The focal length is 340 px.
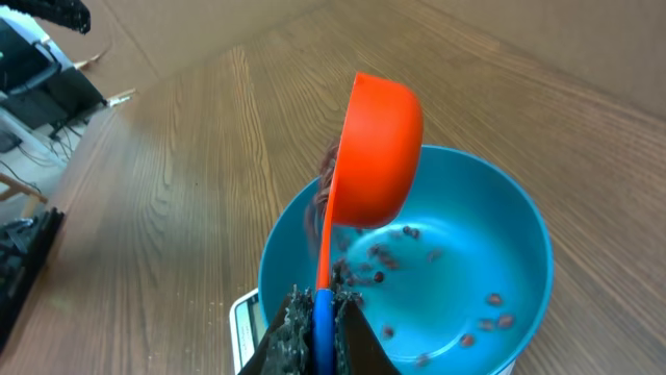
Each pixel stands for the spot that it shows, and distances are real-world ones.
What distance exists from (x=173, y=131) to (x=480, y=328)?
61.2cm

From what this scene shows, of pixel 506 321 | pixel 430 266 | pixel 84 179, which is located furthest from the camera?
pixel 84 179

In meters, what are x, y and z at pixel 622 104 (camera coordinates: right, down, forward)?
(0.296, -0.083, 0.339)

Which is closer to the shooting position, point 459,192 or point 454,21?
point 459,192

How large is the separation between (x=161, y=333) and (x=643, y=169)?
18.53 inches

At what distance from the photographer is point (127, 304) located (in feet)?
1.242

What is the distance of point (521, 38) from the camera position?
0.440 meters

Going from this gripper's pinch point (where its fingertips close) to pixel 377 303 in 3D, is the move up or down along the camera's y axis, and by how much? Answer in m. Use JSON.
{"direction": "down", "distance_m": 0.050}

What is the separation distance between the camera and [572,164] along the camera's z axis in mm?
314

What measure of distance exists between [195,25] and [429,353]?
0.884 meters

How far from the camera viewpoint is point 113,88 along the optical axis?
867mm

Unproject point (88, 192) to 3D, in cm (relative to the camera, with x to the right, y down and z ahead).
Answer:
(-42.4, 1.0, 58.9)

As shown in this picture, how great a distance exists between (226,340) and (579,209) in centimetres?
32.9

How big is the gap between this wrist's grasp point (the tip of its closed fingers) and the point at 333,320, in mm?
18

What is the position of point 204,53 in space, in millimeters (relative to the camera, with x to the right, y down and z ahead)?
(-324, -342, 868)

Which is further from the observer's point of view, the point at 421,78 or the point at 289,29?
the point at 289,29

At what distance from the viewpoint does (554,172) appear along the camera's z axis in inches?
12.38

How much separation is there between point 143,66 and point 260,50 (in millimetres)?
327

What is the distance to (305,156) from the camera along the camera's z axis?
0.451 meters

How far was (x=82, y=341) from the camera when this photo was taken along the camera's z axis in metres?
0.364

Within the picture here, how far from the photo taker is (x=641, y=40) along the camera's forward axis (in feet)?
0.981

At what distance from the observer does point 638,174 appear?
0.939 ft

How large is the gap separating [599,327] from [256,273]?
0.284 m

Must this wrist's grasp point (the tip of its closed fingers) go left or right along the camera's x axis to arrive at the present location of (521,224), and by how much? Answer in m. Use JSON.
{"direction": "right", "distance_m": 0.112}

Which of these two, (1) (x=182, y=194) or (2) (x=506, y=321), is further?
(1) (x=182, y=194)

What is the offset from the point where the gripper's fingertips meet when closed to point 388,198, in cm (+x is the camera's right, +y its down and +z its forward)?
(2.1, -3.1, 2.5)

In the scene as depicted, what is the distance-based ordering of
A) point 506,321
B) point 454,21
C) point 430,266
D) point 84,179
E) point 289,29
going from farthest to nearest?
point 289,29 > point 84,179 > point 454,21 > point 430,266 > point 506,321
